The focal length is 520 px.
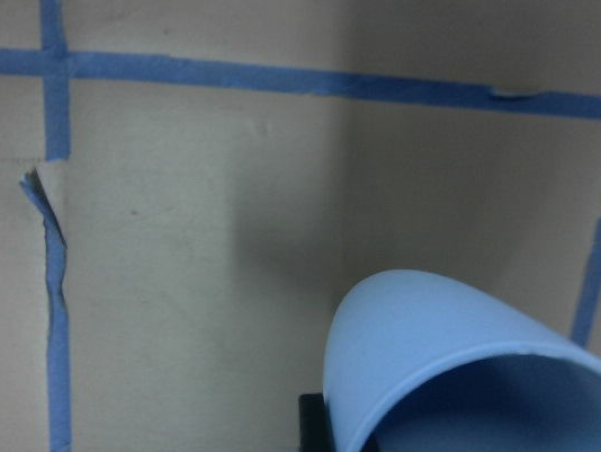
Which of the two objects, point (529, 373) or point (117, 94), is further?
point (117, 94)

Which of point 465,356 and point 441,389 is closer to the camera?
point 465,356

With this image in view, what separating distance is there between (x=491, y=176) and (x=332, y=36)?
3.54 inches

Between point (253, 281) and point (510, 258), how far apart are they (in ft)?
0.382

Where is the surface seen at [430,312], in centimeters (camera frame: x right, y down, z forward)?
(4.0, 2.7, 16.1)

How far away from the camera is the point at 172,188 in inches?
8.62

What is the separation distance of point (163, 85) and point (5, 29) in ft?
0.206

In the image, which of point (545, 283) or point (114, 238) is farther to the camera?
point (545, 283)

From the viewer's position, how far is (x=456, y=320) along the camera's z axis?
0.154 metres

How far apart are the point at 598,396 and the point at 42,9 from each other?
0.774ft

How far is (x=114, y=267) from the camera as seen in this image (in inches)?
8.84

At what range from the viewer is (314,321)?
0.779ft

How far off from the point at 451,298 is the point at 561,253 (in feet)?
0.302

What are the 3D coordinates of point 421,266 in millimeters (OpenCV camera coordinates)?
(54, 18, 236)

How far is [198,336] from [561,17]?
204 millimetres

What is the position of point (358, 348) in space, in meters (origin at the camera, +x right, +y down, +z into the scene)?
(0.018, 0.038, 0.159)

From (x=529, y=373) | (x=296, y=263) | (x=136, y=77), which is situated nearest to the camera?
(x=529, y=373)

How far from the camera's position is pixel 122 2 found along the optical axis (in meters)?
0.202

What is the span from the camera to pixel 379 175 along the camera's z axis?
22.5cm

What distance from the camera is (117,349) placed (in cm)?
23.3

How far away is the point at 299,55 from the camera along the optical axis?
0.693 ft

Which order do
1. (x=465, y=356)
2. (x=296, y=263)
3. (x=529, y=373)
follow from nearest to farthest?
1. (x=465, y=356)
2. (x=529, y=373)
3. (x=296, y=263)

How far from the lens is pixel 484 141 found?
225mm
